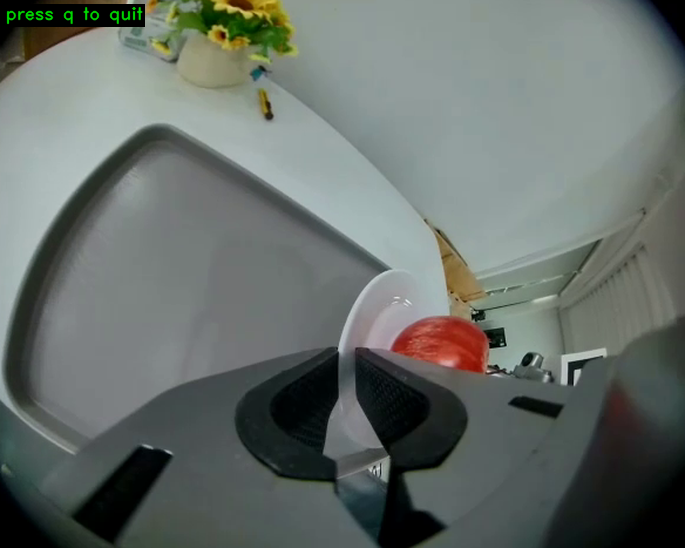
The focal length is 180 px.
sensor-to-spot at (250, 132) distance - 185 millimeters.
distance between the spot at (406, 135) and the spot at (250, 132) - 455 millimeters.
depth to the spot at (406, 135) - 424 millimeters.
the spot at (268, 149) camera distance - 200 millimeters.
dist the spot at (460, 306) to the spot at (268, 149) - 2116 millimeters.
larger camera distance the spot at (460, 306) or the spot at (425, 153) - The spot at (460, 306).
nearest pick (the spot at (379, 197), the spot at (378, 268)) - The spot at (378, 268).
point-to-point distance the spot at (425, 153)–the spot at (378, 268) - 489 millimeters.
